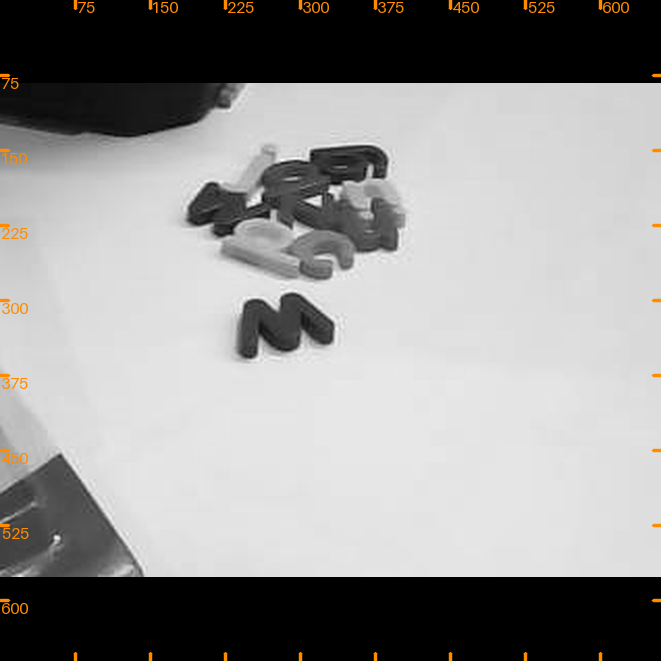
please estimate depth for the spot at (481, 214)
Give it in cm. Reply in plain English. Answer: Somewhere near 37.8 centimetres.
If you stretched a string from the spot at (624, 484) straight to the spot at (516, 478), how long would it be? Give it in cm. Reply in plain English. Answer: 3.0 centimetres
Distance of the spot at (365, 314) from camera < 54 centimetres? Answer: yes
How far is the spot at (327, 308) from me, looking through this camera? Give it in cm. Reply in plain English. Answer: Looks like 32.8 centimetres.
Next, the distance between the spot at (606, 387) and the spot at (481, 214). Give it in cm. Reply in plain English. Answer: Around 9.9 centimetres, point to point.
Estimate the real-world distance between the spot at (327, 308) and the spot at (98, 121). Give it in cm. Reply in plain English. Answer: They're about 15.5 centimetres apart.
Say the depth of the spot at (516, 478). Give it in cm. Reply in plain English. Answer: Roughly 27.5 centimetres.
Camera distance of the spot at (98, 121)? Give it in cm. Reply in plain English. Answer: About 40.8 centimetres.
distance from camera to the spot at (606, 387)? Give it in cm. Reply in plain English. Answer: Estimated at 30.7 centimetres.
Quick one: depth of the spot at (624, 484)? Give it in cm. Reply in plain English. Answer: The depth is 27.7 centimetres.
